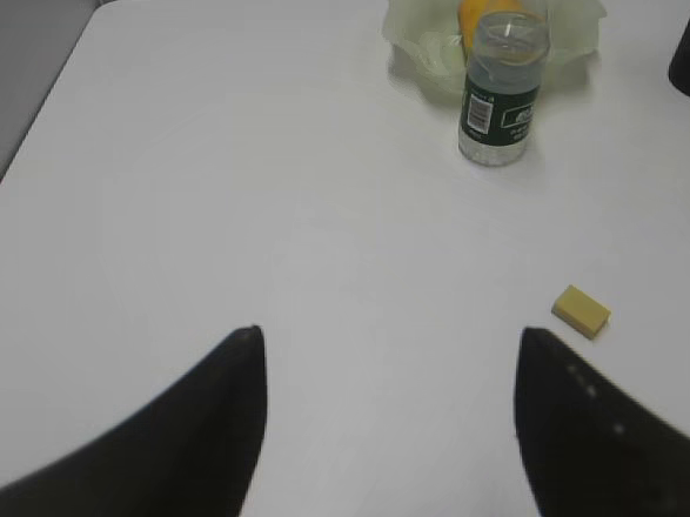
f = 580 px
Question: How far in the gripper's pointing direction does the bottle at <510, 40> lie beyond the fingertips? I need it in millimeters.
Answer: Around 326 millimeters to go.

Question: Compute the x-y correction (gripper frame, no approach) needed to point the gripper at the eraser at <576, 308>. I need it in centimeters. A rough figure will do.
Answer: To center the eraser at <576, 308> on the tool axis, the gripper moves 13 centimeters right and 12 centimeters down.

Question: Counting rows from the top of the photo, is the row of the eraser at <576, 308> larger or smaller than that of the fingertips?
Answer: The row number is smaller for the eraser at <576, 308>.

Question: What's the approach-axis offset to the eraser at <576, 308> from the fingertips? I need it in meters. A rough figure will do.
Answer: Estimated 0.24 meters.

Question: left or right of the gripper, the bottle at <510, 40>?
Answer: That's right.

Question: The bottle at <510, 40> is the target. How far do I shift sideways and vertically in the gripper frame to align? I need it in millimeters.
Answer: The gripper should go 90 millimeters right and 44 millimeters up.

